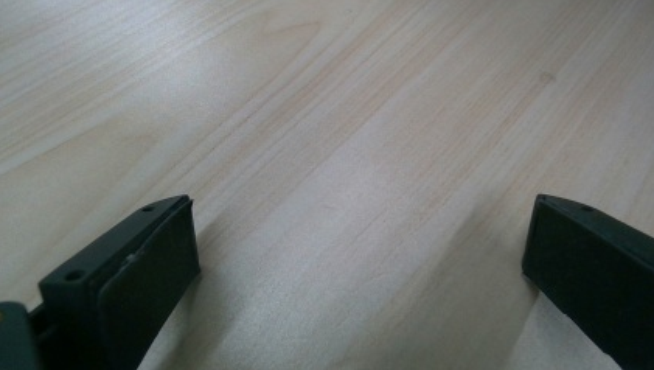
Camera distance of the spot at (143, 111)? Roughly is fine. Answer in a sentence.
Judging by eye, the spot at (143, 111) is 12 cm from the camera.

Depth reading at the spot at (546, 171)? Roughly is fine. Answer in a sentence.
Seen from the camera, the spot at (546, 171) lies at a depth of 11 cm.

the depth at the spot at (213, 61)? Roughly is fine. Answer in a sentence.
The spot at (213, 61) sits 13 cm from the camera.

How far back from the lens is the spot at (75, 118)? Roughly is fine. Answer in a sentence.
The spot at (75, 118) lies at roughly 12 cm from the camera.

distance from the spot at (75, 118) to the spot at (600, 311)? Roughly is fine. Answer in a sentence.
Measured point to point, the spot at (75, 118) and the spot at (600, 311) are 16 cm apart.

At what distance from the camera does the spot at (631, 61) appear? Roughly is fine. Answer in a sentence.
The image puts the spot at (631, 61) at a depth of 13 cm.

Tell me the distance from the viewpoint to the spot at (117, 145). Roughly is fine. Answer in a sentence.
From the lens, the spot at (117, 145) is about 11 cm away.

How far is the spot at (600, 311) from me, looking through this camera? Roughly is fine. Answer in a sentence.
The camera's distance to the spot at (600, 311) comes out to 6 cm.

